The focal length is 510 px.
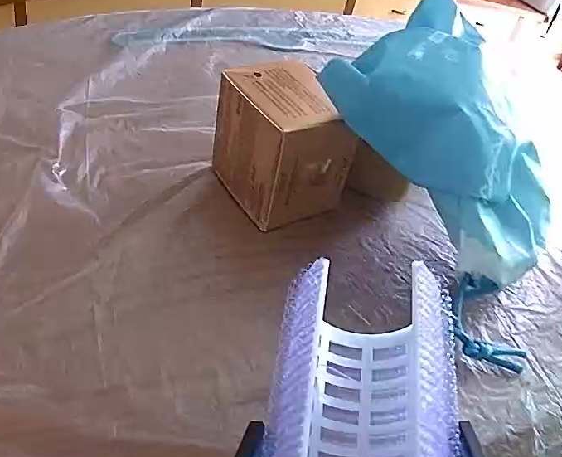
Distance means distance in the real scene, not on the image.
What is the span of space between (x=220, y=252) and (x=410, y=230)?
0.099m

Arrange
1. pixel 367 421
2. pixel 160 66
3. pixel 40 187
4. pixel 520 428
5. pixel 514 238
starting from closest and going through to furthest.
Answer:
pixel 367 421 → pixel 520 428 → pixel 514 238 → pixel 40 187 → pixel 160 66

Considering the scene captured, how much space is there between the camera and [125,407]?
166 mm

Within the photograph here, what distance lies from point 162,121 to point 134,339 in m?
0.152

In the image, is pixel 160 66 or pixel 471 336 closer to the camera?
pixel 471 336

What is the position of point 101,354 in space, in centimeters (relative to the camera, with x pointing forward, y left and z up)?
(18.0, 6.9, -4.5)

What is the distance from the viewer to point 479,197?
19.2 centimetres

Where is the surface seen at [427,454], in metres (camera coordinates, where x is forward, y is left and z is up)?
(0.085, -0.027, -0.042)

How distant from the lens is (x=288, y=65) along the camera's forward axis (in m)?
0.244

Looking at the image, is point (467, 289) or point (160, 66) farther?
point (160, 66)

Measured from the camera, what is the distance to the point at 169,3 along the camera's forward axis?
5.036 feet

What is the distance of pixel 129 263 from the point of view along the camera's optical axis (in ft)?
0.702

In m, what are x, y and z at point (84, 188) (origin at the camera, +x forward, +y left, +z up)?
(0.245, 0.099, 0.023)

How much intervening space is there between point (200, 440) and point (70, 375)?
0.055 m

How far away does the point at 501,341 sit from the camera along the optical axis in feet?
0.698

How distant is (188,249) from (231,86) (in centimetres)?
7.5

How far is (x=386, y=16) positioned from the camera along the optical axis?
187.9 centimetres

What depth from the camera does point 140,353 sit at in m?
0.183

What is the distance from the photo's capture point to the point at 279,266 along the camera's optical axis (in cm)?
22.5

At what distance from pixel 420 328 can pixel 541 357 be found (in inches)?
5.56

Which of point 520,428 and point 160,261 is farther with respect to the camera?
point 160,261

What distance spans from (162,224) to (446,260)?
0.457 feet

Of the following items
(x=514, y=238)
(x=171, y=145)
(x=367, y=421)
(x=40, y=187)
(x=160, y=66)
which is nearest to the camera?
(x=367, y=421)
